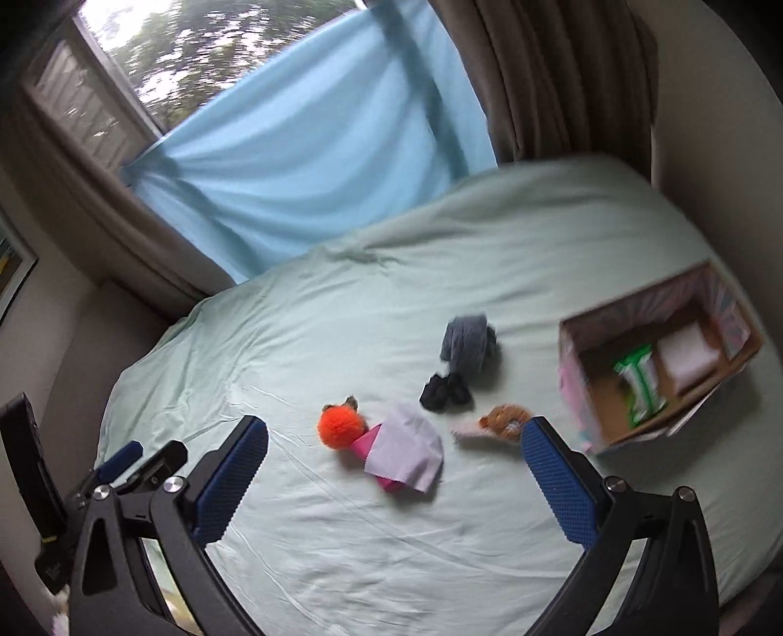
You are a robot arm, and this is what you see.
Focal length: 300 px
[request] What distance separates the brown plush from the camera, in inches?
[reply] about 14.7 in
[request] 2 in wide hole, the orange pompom pass or not
True or false?
[reply] false
[request] I'd like the distance from the camera to the black sock. Measure in inches.
[reply] about 17.8 in
